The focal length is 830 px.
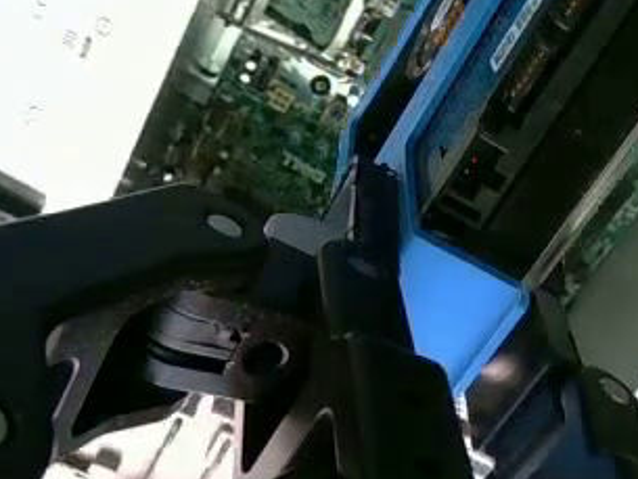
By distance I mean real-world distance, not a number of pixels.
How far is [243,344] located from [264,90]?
359mm

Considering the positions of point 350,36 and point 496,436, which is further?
point 350,36

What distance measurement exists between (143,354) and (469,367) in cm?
5.5

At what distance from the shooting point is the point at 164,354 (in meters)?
0.105

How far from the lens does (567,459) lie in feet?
0.359

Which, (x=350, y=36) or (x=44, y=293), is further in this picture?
(x=350, y=36)

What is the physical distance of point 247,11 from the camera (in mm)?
418

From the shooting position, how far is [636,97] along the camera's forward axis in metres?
0.129

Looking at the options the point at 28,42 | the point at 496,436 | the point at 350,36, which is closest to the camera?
the point at 496,436

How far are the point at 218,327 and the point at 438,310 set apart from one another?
0.042m

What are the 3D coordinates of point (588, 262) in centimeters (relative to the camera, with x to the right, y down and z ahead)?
(16.1, 1.4, 48.1)

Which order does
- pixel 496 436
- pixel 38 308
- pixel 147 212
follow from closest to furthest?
pixel 38 308 < pixel 147 212 < pixel 496 436

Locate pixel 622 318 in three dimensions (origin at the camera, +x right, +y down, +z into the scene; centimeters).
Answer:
(16.1, 4.2, 42.6)

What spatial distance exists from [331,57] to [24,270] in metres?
0.371

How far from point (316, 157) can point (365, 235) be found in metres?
0.345

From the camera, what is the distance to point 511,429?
0.128 m

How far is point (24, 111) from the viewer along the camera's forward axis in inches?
12.85

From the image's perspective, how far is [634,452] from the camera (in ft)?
0.348

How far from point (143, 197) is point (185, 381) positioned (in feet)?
0.079

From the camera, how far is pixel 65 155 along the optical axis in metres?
0.333

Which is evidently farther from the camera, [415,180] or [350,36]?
[350,36]

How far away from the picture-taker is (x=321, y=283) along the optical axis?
11.2cm

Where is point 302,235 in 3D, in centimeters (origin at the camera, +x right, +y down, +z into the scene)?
(-0.2, 0.0, 12.8)
